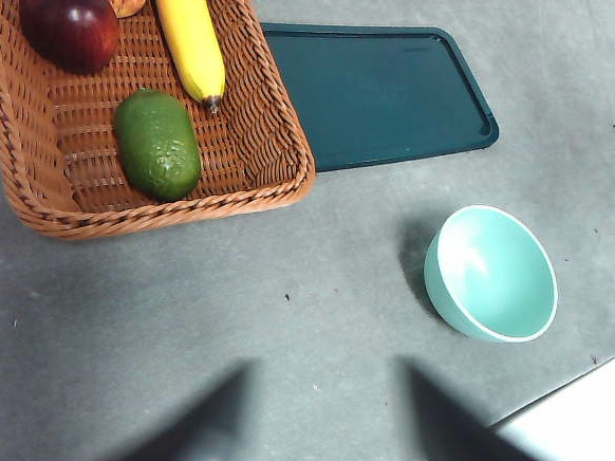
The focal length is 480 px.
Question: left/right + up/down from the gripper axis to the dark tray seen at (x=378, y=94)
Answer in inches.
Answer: To center the dark tray seen at (x=378, y=94) on the tool axis, the gripper moves 2.0 inches right and 2.0 inches up.

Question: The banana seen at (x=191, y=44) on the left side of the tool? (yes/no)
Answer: yes

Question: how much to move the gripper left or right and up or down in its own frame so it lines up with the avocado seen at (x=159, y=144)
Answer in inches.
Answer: The sideways and vertical offset from the gripper's axis to the avocado seen at (x=159, y=144) is 4.4 inches left and 1.1 inches up.

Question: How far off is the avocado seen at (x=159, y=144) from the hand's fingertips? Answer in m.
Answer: Approximately 0.245 metres.

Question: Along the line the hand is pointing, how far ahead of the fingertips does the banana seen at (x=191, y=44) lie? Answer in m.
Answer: Around 0.303 metres to go.

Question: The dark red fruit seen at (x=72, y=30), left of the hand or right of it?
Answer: Should be left.

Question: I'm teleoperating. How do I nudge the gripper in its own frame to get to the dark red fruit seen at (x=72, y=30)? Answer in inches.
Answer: It's 6.9 inches left, 3.9 inches up and 10.0 inches forward.

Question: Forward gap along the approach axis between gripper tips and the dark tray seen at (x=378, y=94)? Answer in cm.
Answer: 42.5 centimetres from the fingertips.

